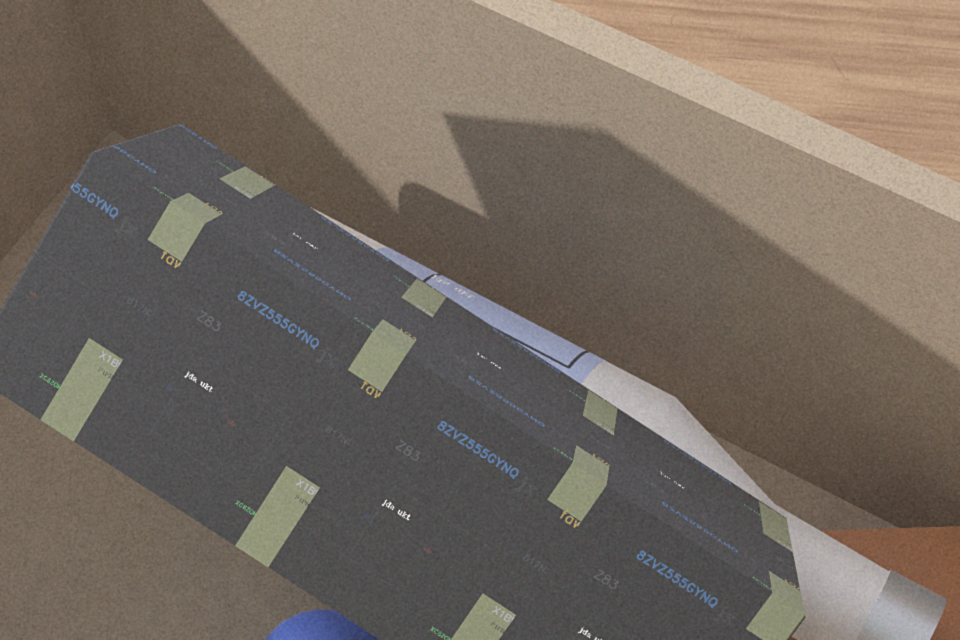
How far back from the lens is the point at (451,293)? I'd say 0.505 meters.
How far back from the lens is the point at (503,620)? I'd say 0.408 meters.
How far back from the lens is the point at (410,191)? I'd say 0.563 meters.
How far back from the lens is the point at (9,558)? I'd say 0.561 meters.
How far back from the lens is the point at (545,390)? I'd say 0.441 meters.
How far back from the lens is the point at (955,344)? I'd say 0.470 meters.
Is the point at (407,413) in excess of 0.75 meters from the lens? (Y/N) N
